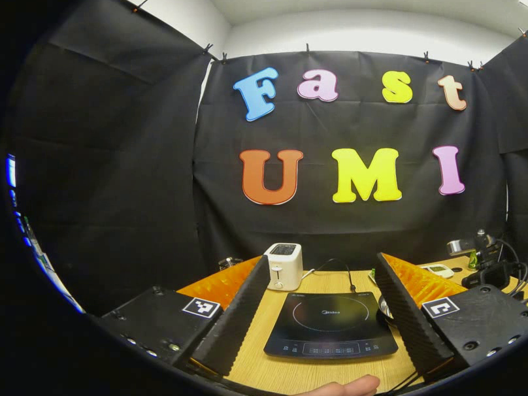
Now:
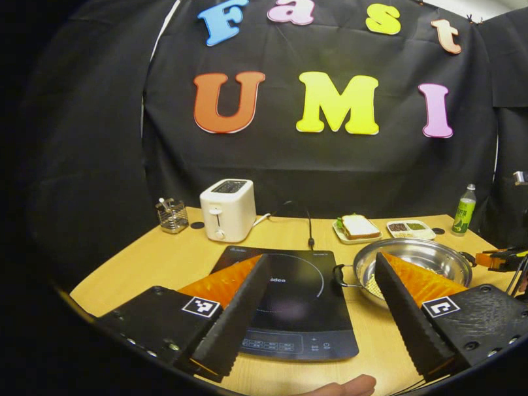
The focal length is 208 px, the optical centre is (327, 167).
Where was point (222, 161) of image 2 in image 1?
[270, 227]
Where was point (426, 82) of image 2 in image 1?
[439, 144]
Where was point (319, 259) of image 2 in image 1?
[362, 297]
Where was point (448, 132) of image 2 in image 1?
[461, 188]
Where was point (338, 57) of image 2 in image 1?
[362, 132]
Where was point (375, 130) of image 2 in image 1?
[399, 196]
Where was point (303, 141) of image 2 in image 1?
[339, 210]
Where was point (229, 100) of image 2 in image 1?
[273, 176]
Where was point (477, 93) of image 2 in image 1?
[483, 146]
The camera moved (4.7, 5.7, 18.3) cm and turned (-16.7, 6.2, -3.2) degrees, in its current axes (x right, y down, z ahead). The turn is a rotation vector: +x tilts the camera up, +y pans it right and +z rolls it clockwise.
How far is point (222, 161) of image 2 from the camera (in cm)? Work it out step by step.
Match in image 1: (270, 227)
Lens distortion: too large to triangulate
Depth ≈ 81.4 cm
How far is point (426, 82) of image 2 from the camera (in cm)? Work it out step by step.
Match in image 1: (439, 144)
Lens distortion: too large to triangulate
Depth ≈ 84.2 cm
